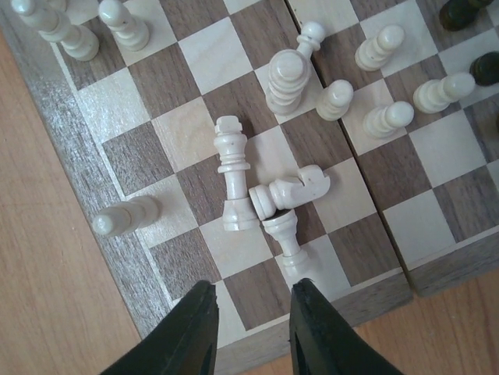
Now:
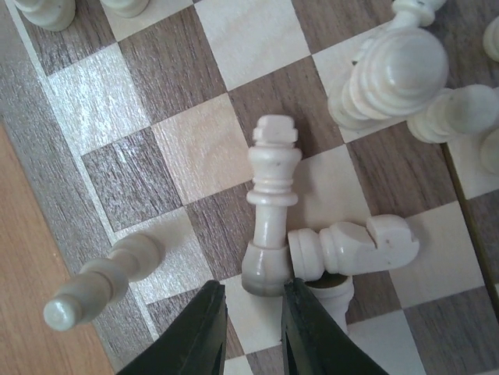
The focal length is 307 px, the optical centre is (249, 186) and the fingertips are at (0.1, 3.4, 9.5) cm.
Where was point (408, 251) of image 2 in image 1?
[324, 184]
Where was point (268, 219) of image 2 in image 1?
[233, 180]
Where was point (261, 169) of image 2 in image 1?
[223, 149]
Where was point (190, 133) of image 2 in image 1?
[178, 124]
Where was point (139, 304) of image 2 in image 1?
[144, 247]
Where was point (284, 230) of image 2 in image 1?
[245, 186]
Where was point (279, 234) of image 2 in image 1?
[242, 189]
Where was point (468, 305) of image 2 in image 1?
[368, 226]
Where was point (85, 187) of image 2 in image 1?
[104, 165]
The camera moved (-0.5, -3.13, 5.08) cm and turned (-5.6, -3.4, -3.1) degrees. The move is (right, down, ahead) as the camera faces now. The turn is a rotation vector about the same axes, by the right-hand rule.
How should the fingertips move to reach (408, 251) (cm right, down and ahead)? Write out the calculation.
Match in image 1: (324, 184)
Lens distortion: small
Corrected for the turn = (324, 184) rotated by (5.6, 3.4, 3.1) degrees = (345, 158)
Disparity in y = 158 − 251 = -93 px
Pixels from centre = 158 − 186 = -28 px
Depth = (focal length × move down − pixels from centre × move ahead) ÷ disparity = (307 × (-3.13) − (-28) × 5.08) ÷ (-93) = (-960.91 − (-142.24)) ÷ (-93) = -818.67 ÷ (-93) = 8.8 cm
Right of the camera = (x − centre x) × depth ÷ focal length = (408 − 249) × 8.8 ÷ 307 = 4.6 cm
Down from the camera = (y − centre y) × depth ÷ focal length = (251 − 186) × 8.8 ÷ 307 = 1.9 cm
Offset = (right, down, depth) − fingertips = (4.6, 1.9, 8.8) − (0.1, 3.4, 9.5) = (4.5, -1.5, -0.7) cm
If I closed now, would that point be between the fingertips? maybe
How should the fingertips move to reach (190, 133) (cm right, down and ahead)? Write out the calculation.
Match in image 1: (178, 124)
Lens distortion: small
Corrected for the turn = (178, 124) rotated by (5.6, 3.4, 3.1) degrees = (200, 90)
Disparity in y = 90 − 133 = -43 px
Pixels from centre = 90 − 186 = -96 px
Depth = (focal length × move down − pixels from centre × move ahead) ÷ disparity = (307 × (-3.13) − (-96) × 5.08) ÷ (-43) = (-960.91 − (-487.68)) ÷ (-43) = -473.23 ÷ (-43) = 11.0 cm
Right of the camera = (x − centre x) × depth ÷ focal length = (190 − 249) × 11.0 ÷ 307 = -2.1 cm
Down from the camera = (y − centre y) × depth ÷ focal length = (133 − 186) × 11.0 ÷ 307 = -1.9 cm
Offset = (right, down, depth) − fingertips = (-2.1, -1.9, 11.0) − (0.1, 3.4, 9.5) = (-2.2, -5.3, 1.5) cm
If I closed now, would that point be between the fingertips? no
